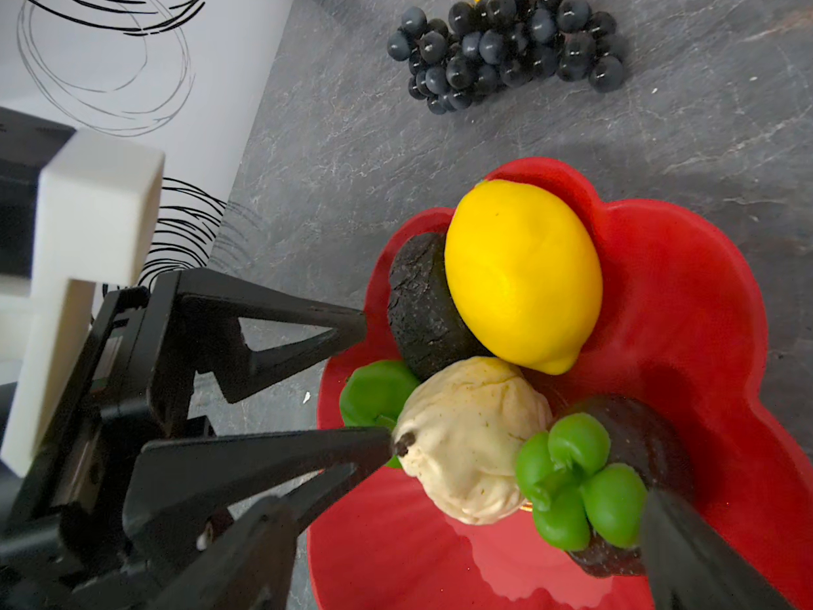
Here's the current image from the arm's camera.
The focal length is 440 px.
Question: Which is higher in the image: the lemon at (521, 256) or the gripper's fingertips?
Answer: The lemon at (521, 256) is higher in the image.

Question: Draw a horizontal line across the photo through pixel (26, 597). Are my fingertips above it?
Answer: Yes.

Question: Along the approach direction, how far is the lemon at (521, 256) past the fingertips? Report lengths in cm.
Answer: 10.2 cm or so.

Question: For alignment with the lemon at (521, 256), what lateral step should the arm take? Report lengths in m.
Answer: 0.021 m to the right or so.

